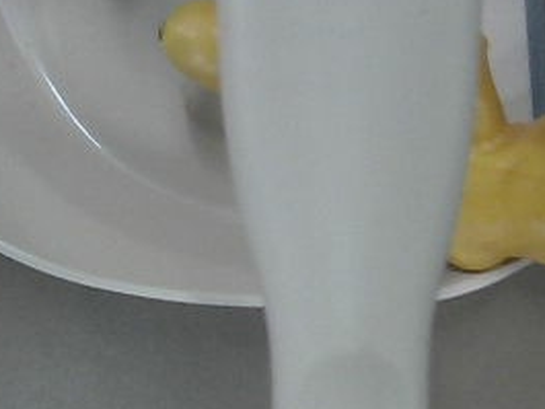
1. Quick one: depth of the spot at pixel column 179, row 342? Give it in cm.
It's 29.3 cm away.
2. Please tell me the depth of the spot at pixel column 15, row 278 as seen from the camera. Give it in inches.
About 12.3 in from the camera.
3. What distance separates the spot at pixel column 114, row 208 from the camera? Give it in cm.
Its depth is about 26.7 cm.
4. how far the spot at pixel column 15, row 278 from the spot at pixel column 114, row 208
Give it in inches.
The distance is about 2.6 in.
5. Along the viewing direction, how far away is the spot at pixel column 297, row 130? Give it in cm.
It's roughly 11.4 cm from the lens.
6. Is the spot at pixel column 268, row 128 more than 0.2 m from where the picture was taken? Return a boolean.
False
